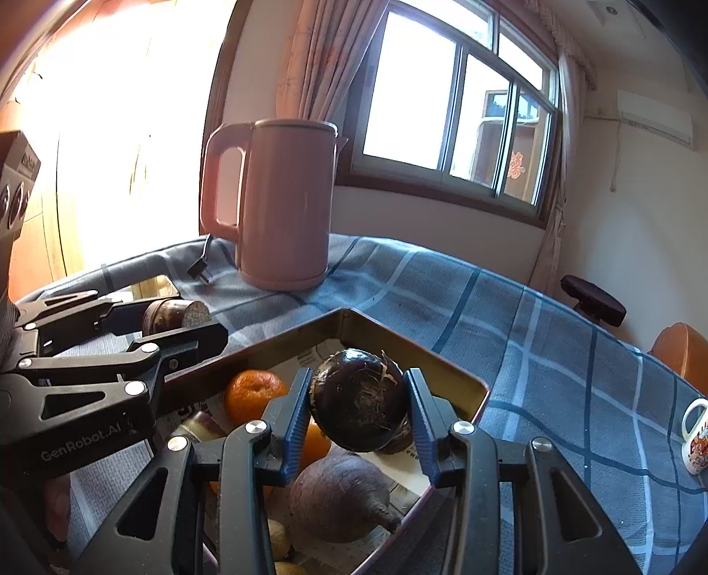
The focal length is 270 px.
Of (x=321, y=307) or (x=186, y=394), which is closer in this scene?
(x=186, y=394)

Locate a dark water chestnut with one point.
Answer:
(359,405)

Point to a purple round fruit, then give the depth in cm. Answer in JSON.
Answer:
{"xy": [340, 498], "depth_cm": 9.7}

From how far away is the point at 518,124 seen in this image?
1.38 metres

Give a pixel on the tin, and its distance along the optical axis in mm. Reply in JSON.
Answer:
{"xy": [397, 339], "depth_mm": 218}

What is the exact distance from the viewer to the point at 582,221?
5.517ft

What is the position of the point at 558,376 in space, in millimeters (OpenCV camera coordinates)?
(240, 86, 250)

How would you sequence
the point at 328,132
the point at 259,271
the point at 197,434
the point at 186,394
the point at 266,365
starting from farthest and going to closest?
the point at 259,271 > the point at 328,132 > the point at 266,365 > the point at 186,394 > the point at 197,434

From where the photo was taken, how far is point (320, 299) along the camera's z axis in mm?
350

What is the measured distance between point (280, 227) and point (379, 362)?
0.28 metres

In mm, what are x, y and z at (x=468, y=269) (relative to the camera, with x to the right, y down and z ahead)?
(167, -53, 383)

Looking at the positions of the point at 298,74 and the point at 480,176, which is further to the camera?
the point at 480,176

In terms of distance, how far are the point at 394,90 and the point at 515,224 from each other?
124.4 cm

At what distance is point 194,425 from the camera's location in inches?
5.00

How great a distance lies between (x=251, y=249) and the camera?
13.62 inches

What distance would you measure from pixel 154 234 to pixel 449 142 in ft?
4.94

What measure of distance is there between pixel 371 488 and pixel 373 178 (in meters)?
1.19

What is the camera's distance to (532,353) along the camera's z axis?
0.28 metres

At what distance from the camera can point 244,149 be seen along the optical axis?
29.5cm

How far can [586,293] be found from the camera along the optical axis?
1.39 metres
